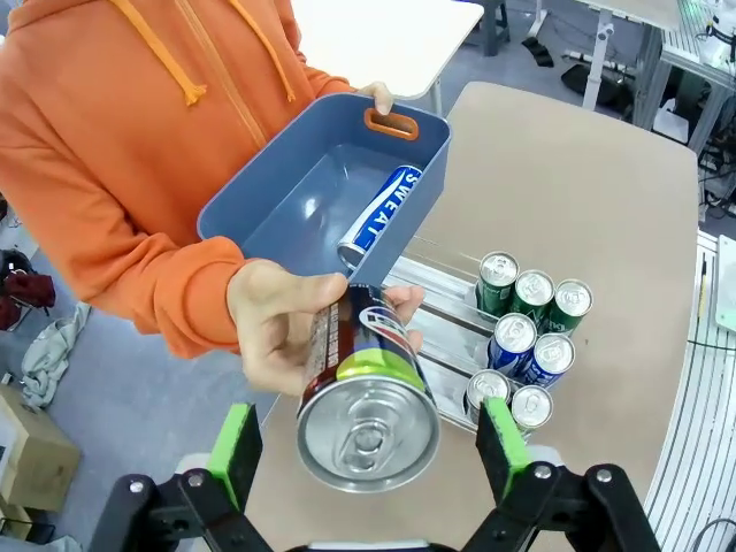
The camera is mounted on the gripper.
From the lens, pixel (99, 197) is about 15.2 in away.
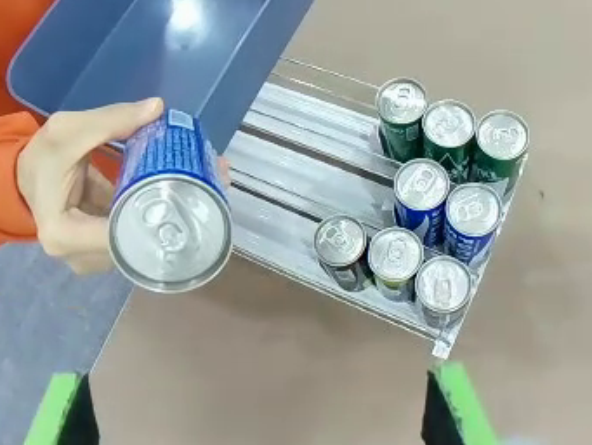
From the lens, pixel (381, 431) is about 25.3 in away.
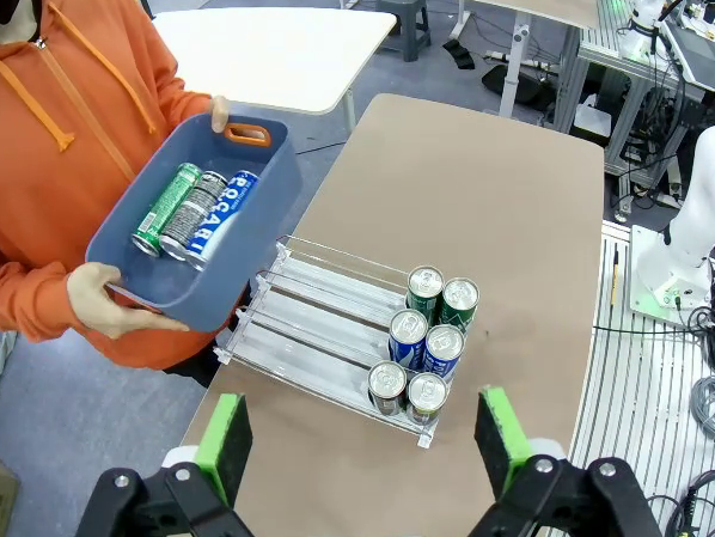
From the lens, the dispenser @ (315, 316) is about 29.1 in away.
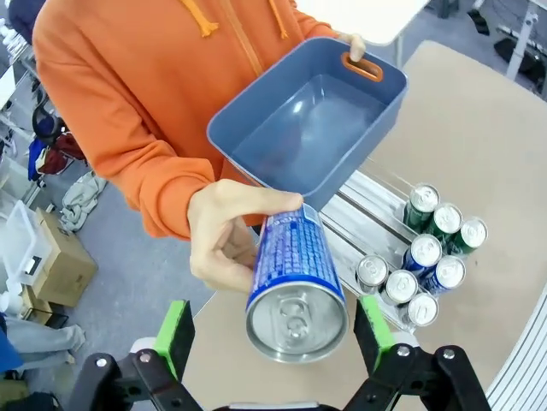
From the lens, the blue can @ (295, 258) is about 6.7 in away.
